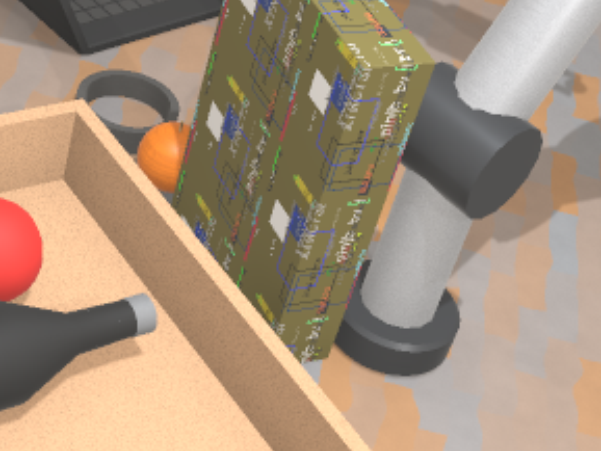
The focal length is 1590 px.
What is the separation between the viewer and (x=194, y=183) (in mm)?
1294

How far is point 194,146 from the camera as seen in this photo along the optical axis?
1286mm

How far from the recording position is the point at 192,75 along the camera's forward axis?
4.924 ft

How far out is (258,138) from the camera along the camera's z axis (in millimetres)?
1187
